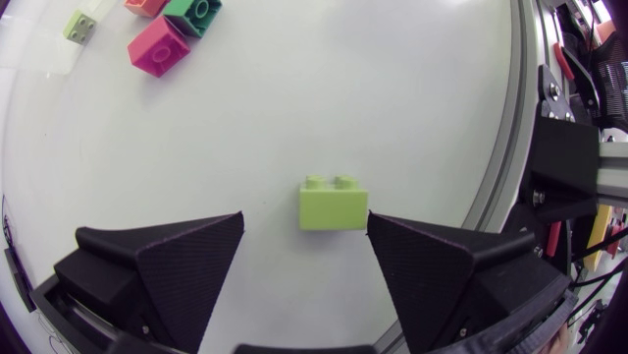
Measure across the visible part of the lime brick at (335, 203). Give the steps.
Actual size: about 3.1 cm
Endpoints: (298, 203), (367, 203)
Size in pixels = 367 - 298 = 69 px
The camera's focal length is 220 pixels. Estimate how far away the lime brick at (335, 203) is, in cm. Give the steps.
Distance = focal length * actual size / size in pixels = 220 * 3.1 / 69 = 9.9 cm
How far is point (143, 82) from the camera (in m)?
0.128
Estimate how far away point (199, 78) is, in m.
0.128
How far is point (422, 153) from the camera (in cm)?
13.0
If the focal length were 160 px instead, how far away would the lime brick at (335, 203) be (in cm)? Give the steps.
Distance = focal length * actual size / size in pixels = 160 * 3.1 / 69 = 7.2 cm
